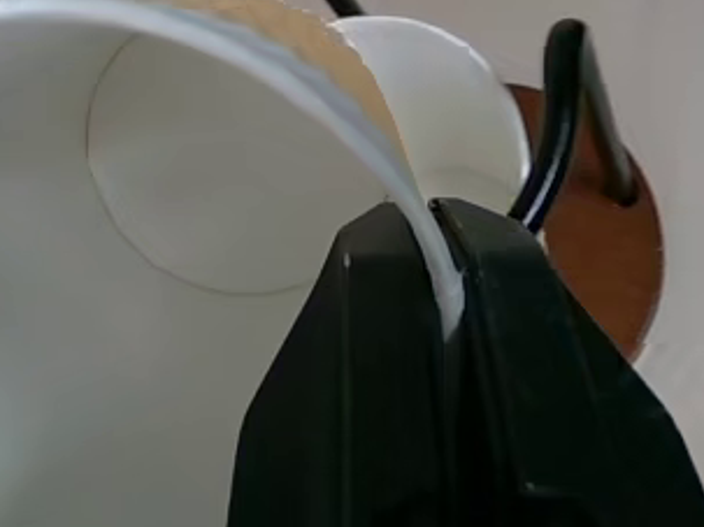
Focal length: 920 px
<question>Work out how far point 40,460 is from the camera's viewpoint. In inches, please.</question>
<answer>Roughly 4.4 inches.</answer>
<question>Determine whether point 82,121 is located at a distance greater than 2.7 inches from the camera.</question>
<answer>Yes.</answer>
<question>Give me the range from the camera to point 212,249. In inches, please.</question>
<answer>Roughly 5.9 inches.</answer>
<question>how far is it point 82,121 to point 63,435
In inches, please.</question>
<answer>Roughly 1.7 inches.</answer>
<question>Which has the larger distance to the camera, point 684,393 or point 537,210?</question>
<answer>Point 684,393.</answer>
